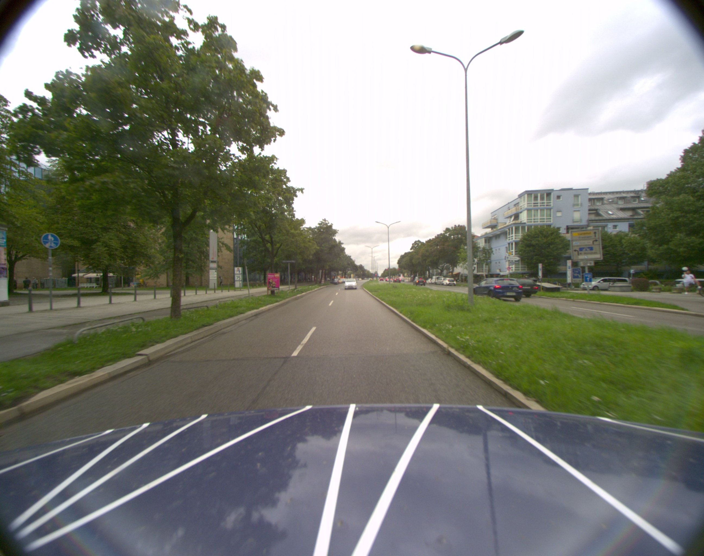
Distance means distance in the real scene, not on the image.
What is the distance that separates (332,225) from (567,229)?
41.7 metres

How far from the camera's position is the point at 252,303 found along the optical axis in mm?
13011

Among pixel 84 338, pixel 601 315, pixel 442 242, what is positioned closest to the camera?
pixel 84 338

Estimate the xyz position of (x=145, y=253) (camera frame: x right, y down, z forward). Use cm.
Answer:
(-1893, -246, 2248)

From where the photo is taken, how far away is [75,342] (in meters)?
5.32

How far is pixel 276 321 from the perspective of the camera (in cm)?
992

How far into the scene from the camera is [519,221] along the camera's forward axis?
1772 inches

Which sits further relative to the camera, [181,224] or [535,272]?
[535,272]

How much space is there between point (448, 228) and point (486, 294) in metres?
41.0

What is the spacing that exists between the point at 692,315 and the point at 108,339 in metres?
20.2

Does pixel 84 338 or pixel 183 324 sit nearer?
pixel 84 338

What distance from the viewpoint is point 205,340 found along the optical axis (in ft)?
23.4

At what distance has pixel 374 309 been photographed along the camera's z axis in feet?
44.1

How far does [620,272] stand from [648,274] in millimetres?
3088

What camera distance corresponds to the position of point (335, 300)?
18537mm

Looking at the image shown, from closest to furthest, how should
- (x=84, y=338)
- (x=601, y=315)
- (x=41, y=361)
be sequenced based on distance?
1. (x=41, y=361)
2. (x=84, y=338)
3. (x=601, y=315)

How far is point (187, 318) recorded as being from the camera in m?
8.16

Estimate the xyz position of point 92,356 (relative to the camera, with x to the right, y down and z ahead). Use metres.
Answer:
(-5.46, 1.58, 5.18)

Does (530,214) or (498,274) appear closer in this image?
(530,214)

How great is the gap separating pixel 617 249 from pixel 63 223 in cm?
6561

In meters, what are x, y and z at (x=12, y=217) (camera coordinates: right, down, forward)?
(-18.53, -3.44, 13.43)

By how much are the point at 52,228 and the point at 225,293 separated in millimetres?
14069

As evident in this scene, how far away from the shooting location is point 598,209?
43624mm
